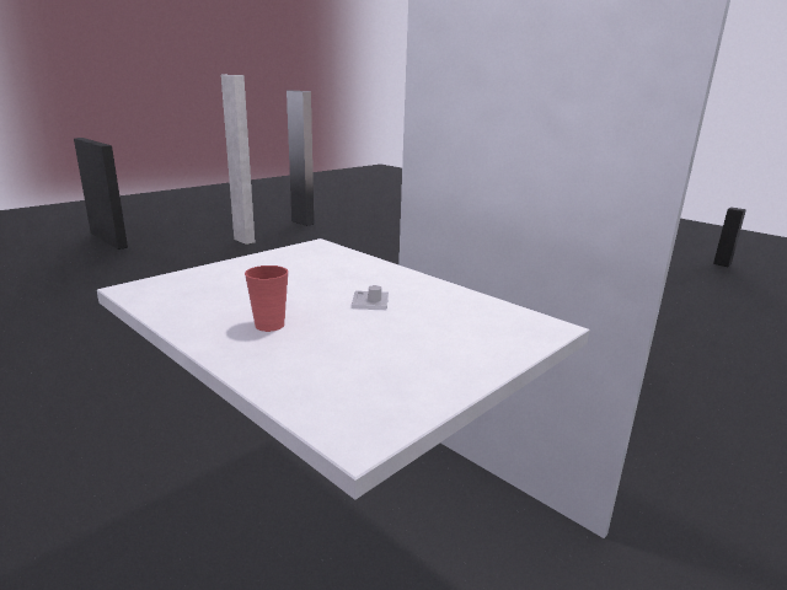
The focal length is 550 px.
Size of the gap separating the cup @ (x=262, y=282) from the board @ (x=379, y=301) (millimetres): 128 mm
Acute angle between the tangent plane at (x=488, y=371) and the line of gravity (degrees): 90°
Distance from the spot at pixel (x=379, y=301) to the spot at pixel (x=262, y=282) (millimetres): 237 mm
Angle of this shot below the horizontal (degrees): 22°
